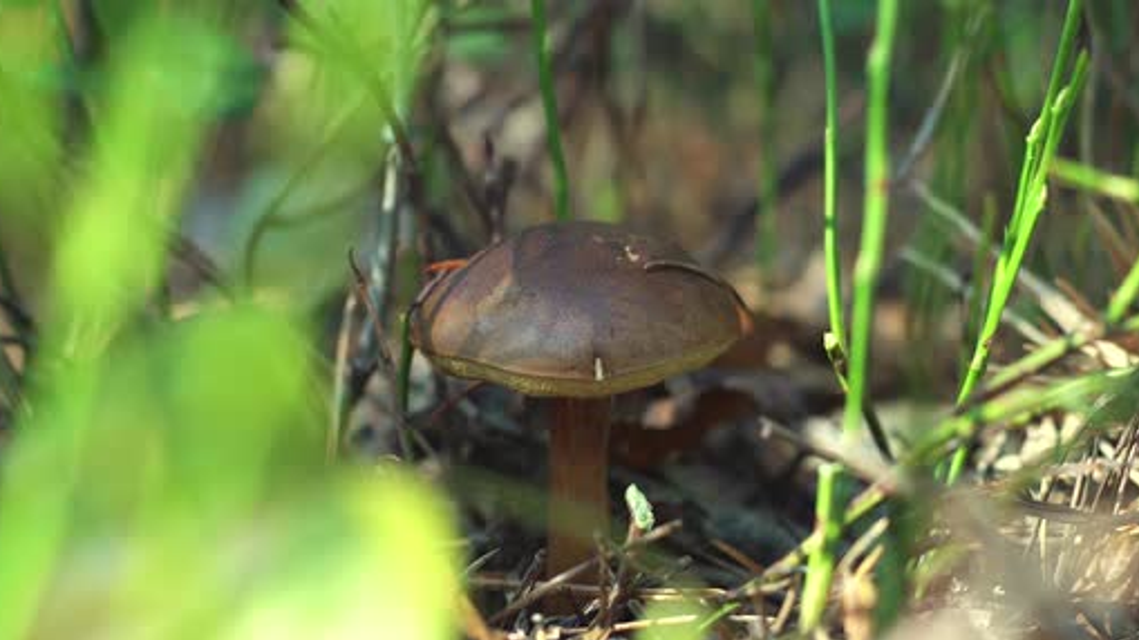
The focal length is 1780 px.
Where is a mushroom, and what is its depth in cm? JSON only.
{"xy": [578, 343], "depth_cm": 34.0}
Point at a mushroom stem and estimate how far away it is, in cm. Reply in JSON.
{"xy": [578, 480], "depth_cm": 38.9}
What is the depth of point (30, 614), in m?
0.26
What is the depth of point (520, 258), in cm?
35.5
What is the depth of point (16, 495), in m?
0.25
